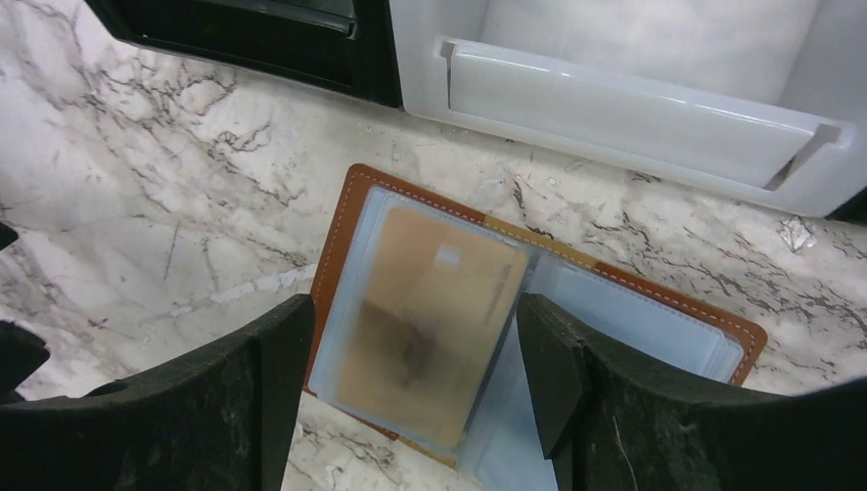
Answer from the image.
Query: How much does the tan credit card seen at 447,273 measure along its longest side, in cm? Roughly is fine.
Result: 8 cm
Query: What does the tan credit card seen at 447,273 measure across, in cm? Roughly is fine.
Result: 5 cm
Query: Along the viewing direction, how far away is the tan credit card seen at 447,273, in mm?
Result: 166 mm
